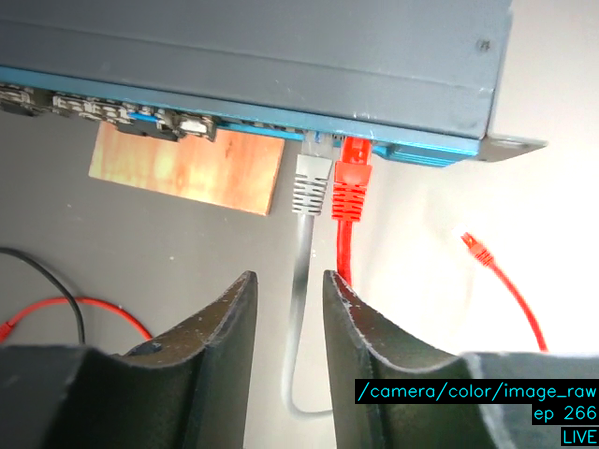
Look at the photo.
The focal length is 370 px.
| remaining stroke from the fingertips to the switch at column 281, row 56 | 5 centimetres |
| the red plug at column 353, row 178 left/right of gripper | right |
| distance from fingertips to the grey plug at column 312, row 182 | 4 centimetres |
